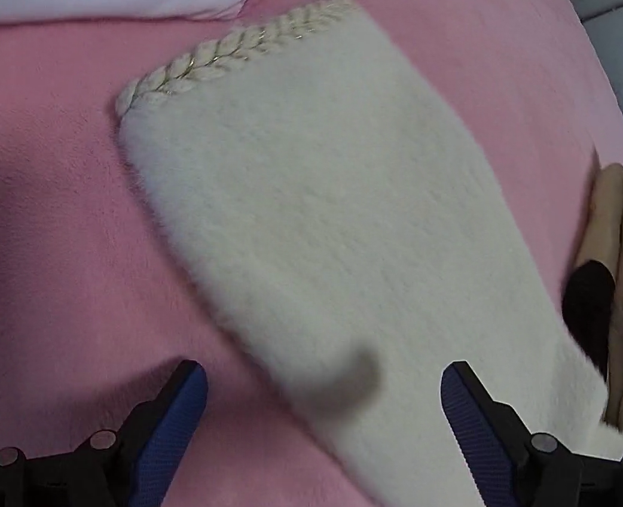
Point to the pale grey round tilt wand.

This photo doesn't show any pale grey round tilt wand.

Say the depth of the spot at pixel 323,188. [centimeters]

13.3 cm

